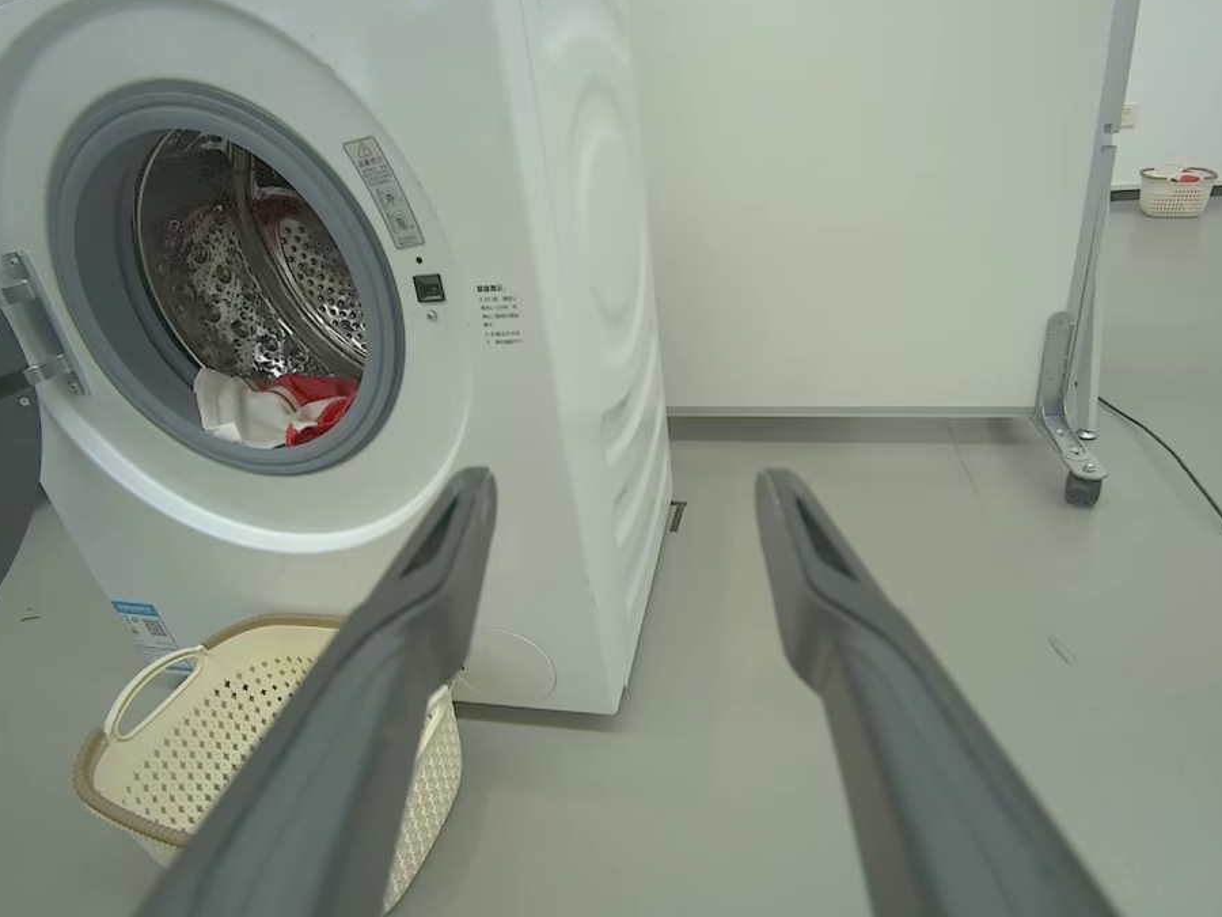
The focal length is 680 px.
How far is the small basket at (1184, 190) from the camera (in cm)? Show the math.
Actual span ≈ 25.6 cm
Opposite edges: (1139, 190), (1211, 190)
Span in the image = 1211 − 1139 = 72 px
Depth = focal length × actual span ÷ span in the image = 680 × 25.6 ÷ 72 = 241.8 cm
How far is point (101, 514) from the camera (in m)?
0.691
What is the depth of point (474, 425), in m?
0.546
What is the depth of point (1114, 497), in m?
0.971
